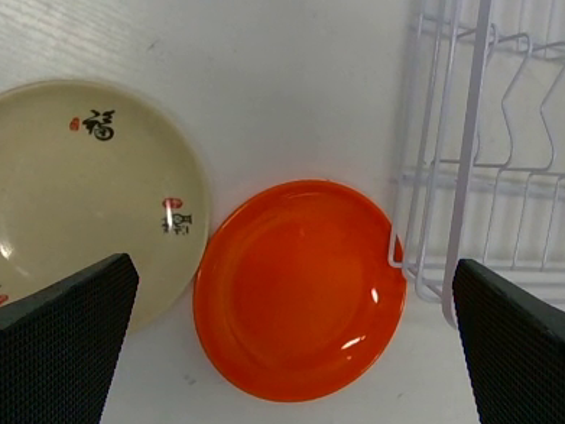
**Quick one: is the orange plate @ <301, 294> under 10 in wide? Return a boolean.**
true

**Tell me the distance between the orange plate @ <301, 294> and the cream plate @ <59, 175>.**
~6.6 in

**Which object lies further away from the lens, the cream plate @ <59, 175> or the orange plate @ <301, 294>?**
Looks like the orange plate.

